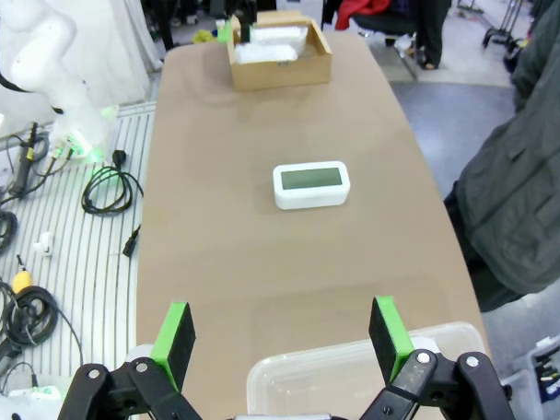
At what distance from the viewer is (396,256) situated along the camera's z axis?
0.57 metres

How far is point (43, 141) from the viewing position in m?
0.91

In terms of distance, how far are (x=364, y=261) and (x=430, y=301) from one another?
0.455 feet

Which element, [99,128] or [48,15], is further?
[99,128]

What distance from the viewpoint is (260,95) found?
786mm

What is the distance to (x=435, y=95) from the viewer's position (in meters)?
2.13

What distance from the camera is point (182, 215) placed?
618 mm

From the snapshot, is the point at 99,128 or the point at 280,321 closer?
the point at 280,321

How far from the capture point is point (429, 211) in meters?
0.61

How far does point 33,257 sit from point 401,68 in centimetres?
250.9

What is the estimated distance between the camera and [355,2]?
75.67 inches

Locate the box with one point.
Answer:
[277,70]

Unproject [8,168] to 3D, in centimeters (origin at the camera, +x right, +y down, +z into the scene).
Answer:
(-94.6, -14.9, 88.9)

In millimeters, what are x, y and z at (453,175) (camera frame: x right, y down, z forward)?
(1012, -203, 1771)

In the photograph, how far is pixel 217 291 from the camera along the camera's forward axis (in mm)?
542

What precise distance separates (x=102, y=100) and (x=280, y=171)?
1.91 m

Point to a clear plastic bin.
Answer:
[351,377]

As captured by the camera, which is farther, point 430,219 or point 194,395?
point 430,219

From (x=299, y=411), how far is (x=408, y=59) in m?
2.60
